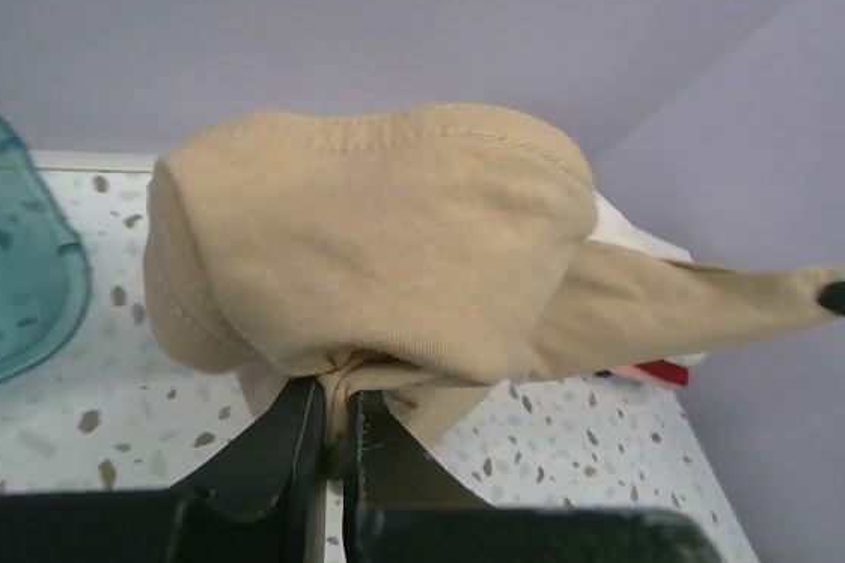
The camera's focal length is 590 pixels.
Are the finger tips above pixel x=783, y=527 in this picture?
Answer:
yes
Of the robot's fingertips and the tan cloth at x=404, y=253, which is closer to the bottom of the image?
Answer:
the robot's fingertips
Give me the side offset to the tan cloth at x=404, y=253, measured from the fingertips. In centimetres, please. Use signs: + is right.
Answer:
+1.5
